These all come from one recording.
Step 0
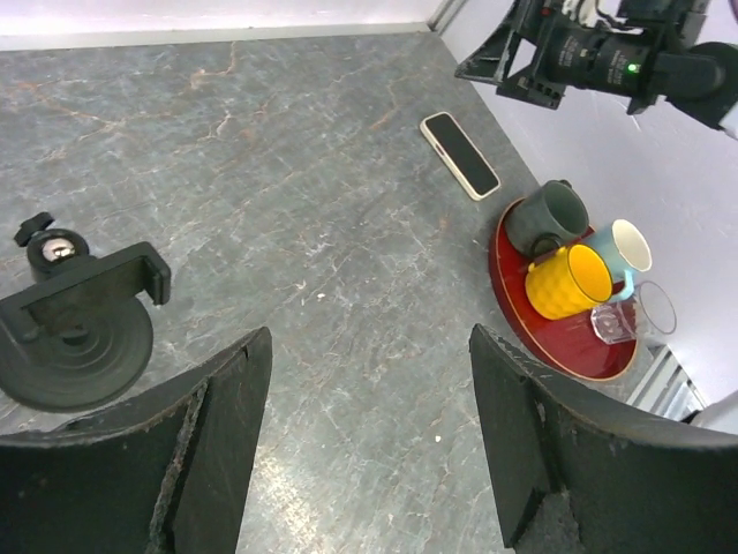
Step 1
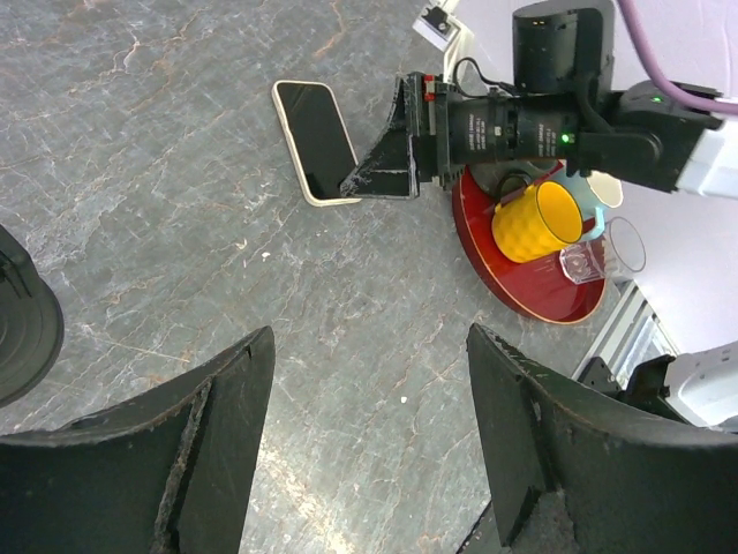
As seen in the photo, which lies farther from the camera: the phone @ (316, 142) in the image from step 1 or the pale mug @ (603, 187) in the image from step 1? pale mug
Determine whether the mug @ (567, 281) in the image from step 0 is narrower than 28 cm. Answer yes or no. yes
